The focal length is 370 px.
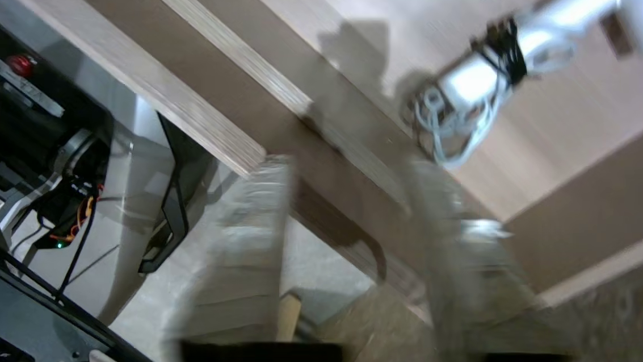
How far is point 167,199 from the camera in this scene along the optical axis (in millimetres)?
545

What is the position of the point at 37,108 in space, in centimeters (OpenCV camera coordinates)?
(-38.8, -9.9, 49.4)

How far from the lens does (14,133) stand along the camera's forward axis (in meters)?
0.524

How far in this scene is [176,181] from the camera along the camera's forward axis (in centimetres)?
52.9

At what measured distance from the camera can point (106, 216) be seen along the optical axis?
55.1 cm

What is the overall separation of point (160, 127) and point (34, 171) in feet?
0.823

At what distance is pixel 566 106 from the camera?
1.018ft

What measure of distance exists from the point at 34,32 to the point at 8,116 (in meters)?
0.165

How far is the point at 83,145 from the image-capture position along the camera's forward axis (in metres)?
0.534

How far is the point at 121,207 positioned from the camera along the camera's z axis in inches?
21.10

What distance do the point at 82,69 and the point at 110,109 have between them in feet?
0.175

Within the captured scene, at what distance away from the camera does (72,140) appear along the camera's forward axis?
530mm

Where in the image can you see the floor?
(349,320)

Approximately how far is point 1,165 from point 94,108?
229mm

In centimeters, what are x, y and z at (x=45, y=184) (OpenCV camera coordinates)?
(-43.4, 0.5, 56.4)
